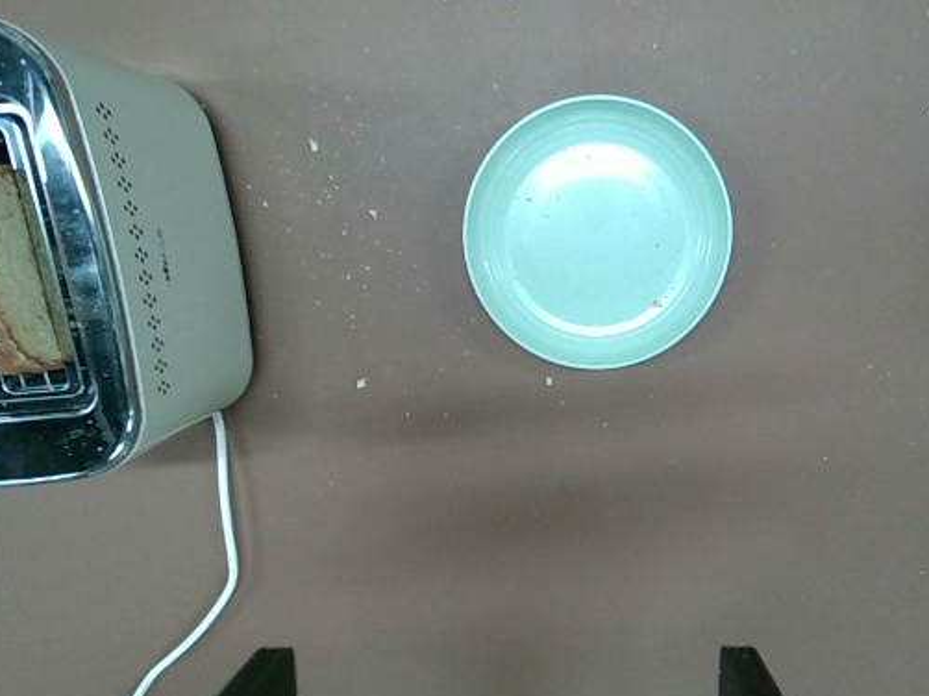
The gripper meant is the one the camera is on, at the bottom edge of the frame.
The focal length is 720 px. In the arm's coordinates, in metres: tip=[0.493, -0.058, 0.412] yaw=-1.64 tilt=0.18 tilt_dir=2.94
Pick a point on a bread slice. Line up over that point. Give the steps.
Bread slice: at (4, 310)
Going straight down, the gripper lands at: (554, 333)
Gap right in the picture ≈ -0.265 m
Gap up in the picture ≈ 0.054 m
Picture right, in the arm's axes = (cos(yaw), sin(yaw)) = (cos(-1.64), sin(-1.64)) = (-0.069, -0.998)
Picture up, in the arm's axes = (-sin(yaw), cos(yaw)) = (0.998, -0.069)
Move = gap right × picture right + gap up × picture up = -0.265 × (-0.069, -0.998) + 0.054 × (0.998, -0.069) = (0.072, 0.261) m
Target = tip + move = (0.493, -0.058) + (0.072, 0.261) = (0.565, 0.203) m
Distance to move = √(0.072² + 0.261²) = 0.271 m
Lined up already (within 0.02 m)? 0.271 ≥ 0.02, so no
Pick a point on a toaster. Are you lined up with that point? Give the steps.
Toaster: at (108, 143)
Going straight down, the gripper lands at: (554, 333)
Gap right in the picture ≈ -0.242 m
Gap up in the picture ≈ 0.136 m
Picture right, in the arm's axes = (cos(yaw), sin(yaw)) = (cos(-1.64), sin(-1.64)) = (-0.069, -0.998)
Picture up, in the arm's axes = (-sin(yaw), cos(yaw)) = (0.998, -0.069)
Move = gap right × picture right + gap up × picture up = -0.242 × (-0.069, -0.998) + 0.136 × (0.998, -0.069) = (0.152, 0.232) m
Target = tip + move = (0.493, -0.058) + (0.152, 0.232) = (0.645, 0.174) m
Distance to move = √(0.152² + 0.232²) = 0.277 m
Lined up (within 0.02 m)? 0.277 ≥ 0.02, so no
